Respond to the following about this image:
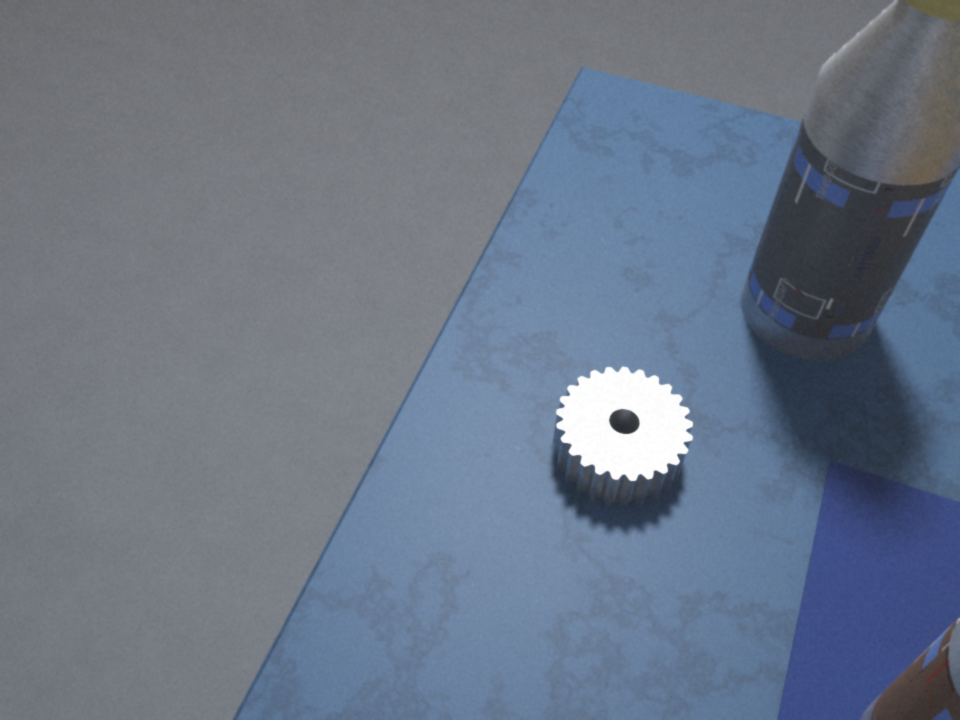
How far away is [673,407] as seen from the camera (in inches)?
15.48

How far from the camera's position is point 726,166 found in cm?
51.4

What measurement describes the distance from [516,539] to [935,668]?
15.4 centimetres

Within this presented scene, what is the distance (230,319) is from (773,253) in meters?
1.29

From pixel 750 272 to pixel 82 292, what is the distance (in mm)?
1414

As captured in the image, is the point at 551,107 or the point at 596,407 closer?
the point at 596,407

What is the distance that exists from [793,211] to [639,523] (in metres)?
0.14

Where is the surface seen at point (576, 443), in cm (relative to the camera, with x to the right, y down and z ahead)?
(3.8, 3.3, 38.2)

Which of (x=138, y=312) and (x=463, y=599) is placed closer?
(x=463, y=599)

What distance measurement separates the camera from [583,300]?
0.46 meters

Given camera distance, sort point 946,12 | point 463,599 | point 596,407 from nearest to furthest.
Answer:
point 946,12, point 463,599, point 596,407

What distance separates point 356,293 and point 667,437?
1286 millimetres

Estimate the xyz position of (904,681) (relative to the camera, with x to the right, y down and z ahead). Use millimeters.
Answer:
(131, 99, 303)

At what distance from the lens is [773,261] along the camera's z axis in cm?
41.4

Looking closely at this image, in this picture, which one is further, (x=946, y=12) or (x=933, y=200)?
(x=933, y=200)

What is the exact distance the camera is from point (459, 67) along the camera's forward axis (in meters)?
2.01

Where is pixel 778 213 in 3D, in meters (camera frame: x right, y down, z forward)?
(0.123, -0.060, 0.403)

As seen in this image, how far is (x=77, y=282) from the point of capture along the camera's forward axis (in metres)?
1.63

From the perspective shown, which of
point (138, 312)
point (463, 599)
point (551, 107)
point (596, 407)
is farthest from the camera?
point (551, 107)

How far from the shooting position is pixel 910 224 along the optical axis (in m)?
0.37

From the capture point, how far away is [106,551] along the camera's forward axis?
1338 mm

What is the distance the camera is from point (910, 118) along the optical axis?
1.104ft
